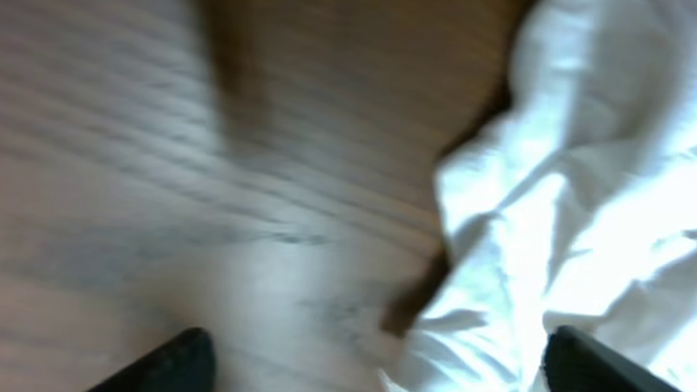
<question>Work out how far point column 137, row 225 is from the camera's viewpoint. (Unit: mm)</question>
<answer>148 millimetres</answer>
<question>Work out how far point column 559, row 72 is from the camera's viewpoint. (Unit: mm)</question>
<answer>127 millimetres</answer>
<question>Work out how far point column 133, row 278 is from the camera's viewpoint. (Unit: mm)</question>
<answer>158 millimetres</answer>
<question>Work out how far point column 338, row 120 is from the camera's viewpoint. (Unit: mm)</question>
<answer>137 millimetres</answer>
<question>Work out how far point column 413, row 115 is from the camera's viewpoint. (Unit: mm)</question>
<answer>138 millimetres</answer>
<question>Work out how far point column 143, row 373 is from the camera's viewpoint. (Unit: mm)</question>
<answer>73 millimetres</answer>
